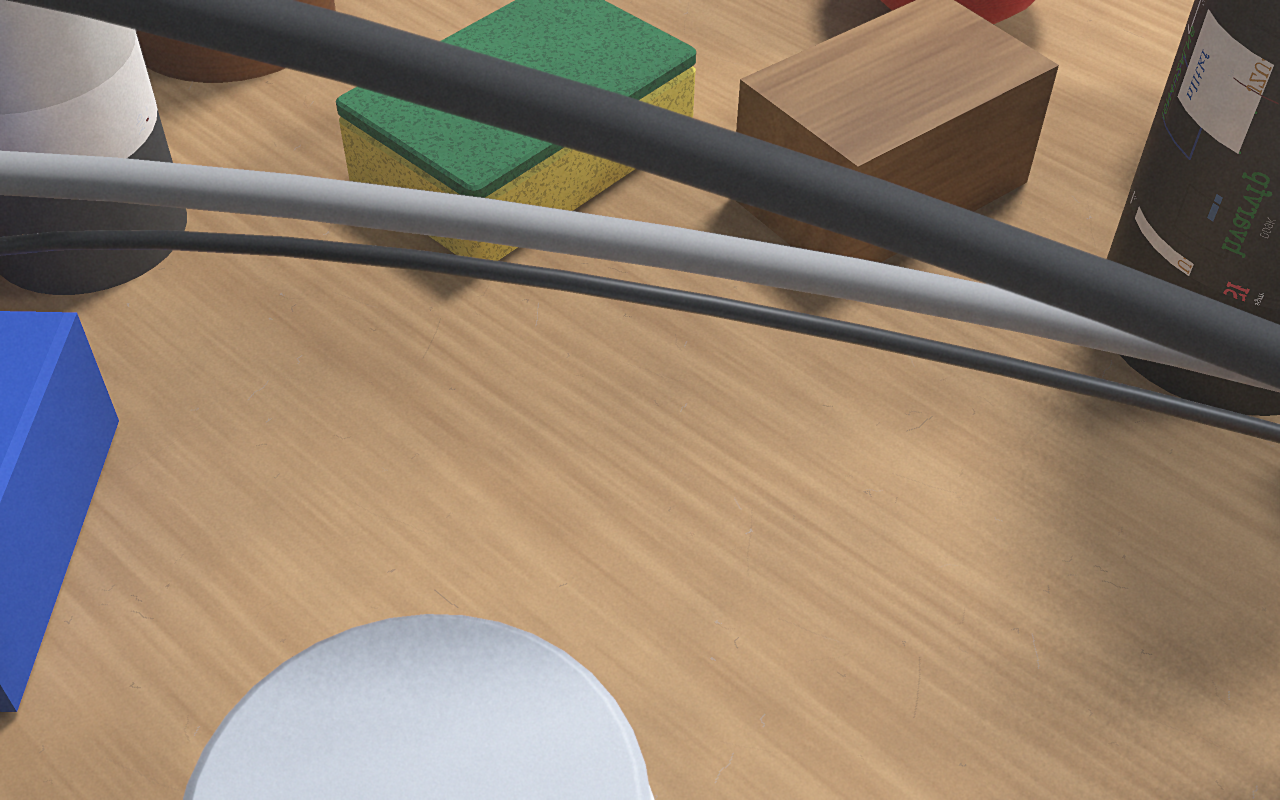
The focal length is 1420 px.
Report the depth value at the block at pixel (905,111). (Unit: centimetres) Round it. 41 cm.
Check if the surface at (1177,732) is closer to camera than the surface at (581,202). Yes.
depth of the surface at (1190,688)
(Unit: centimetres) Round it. 34 cm.
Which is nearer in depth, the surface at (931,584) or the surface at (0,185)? The surface at (0,185).
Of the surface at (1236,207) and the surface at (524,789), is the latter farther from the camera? No.
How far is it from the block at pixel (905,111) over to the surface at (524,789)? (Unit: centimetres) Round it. 28 cm.
